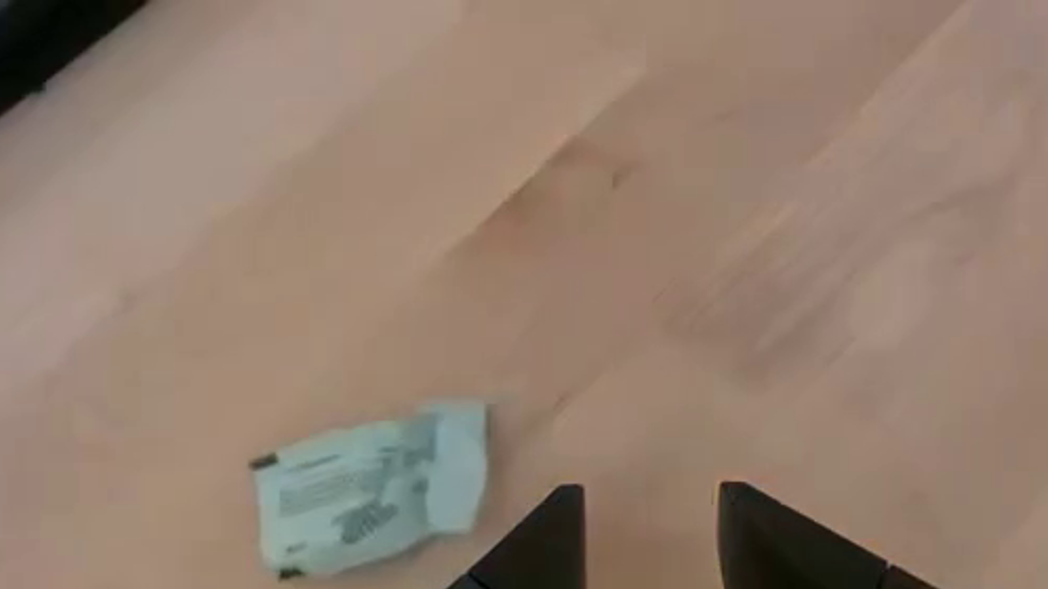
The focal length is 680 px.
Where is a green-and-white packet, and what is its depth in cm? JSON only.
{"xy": [371, 486], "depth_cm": 15.0}
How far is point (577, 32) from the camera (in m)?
0.179
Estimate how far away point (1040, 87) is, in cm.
17.6
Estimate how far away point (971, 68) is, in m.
0.177
